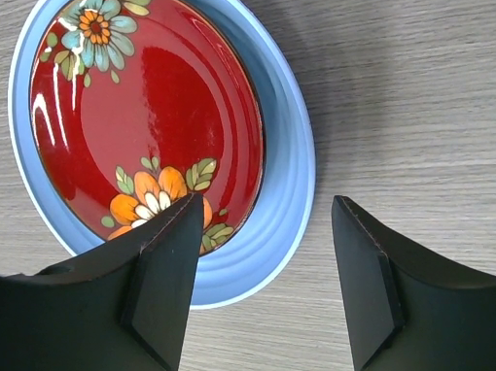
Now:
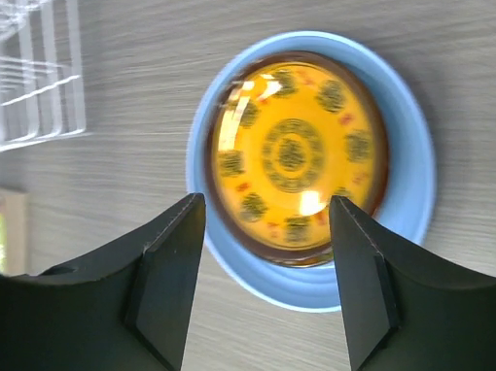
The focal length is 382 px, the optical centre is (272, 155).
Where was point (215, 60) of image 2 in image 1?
[19, 10]
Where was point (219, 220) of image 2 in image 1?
[76, 221]
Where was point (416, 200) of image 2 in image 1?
[299, 164]
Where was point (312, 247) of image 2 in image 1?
hidden
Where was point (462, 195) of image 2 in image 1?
[351, 147]
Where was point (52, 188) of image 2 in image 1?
out of view
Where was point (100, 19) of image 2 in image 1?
out of view
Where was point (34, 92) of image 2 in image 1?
out of view
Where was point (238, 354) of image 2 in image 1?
hidden
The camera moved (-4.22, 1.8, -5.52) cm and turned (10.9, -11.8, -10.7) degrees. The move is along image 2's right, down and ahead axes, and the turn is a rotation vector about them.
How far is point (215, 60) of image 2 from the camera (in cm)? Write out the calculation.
Match in image 1: (19, 10)
Lens distortion: small
With the camera's turn undone = (19, 10) rotated by (-10.9, 11.8, 10.7) degrees = (149, 67)
Shift in x = 149 - 215 = -66 px
Pixels from centre = 149 - 272 = -123 px
Depth = (focal length · move right - pixels from centre · move ahead) / shift = (382 · (-4.22) - (-123) · (-5.52)) / (-66) = (-1612.04 - 678.96) / (-66) = -2291 / (-66) = 34.7 cm
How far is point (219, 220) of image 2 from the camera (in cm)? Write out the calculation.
Match in image 1: (76, 221)
Lens distortion: small
With the camera's turn undone = (76, 221) rotated by (-10.9, 11.8, 10.7) degrees = (146, 260)
Shift in x = 146 - 219 = -73 px
Pixels from centre = 146 - 272 = -126 px
Depth = (focal length · move right - pixels from centre · move ahead) / shift = (382 · (-4.22) - (-126) · (-5.52)) / (-73) = (-1612.04 - 695.52) / (-73) = -2307.56 / (-73) = 31.6 cm
